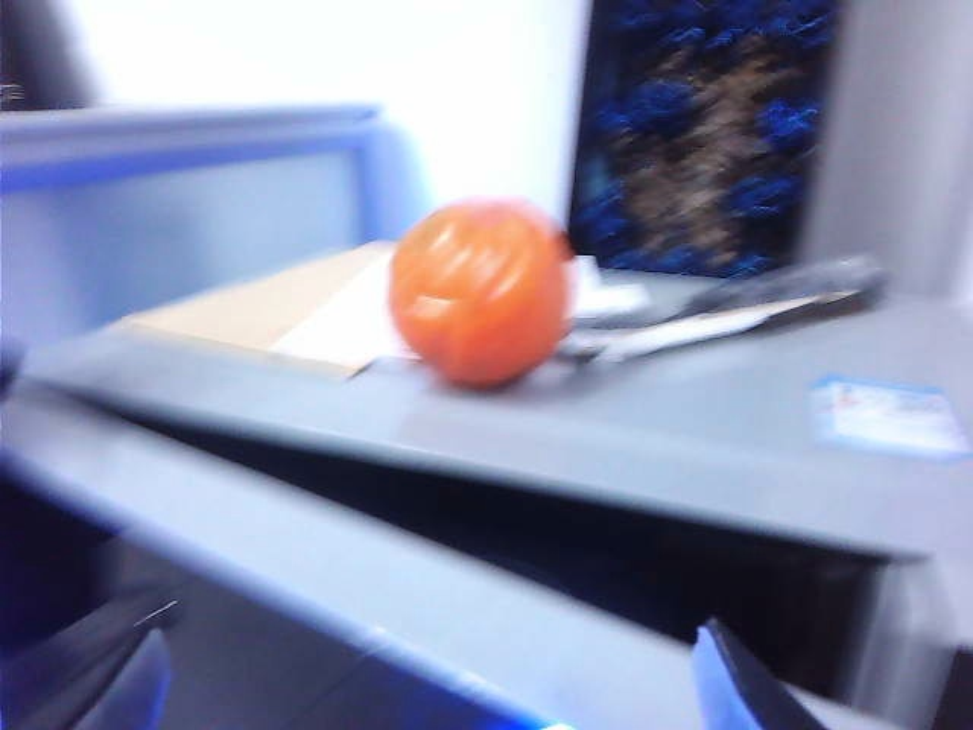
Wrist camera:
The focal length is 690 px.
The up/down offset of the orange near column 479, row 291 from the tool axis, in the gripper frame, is 3 centimeters down.
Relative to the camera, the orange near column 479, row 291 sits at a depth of 25 centimeters.
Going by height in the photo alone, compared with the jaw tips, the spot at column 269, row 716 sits lower.
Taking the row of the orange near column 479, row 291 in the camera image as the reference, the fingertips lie below it.
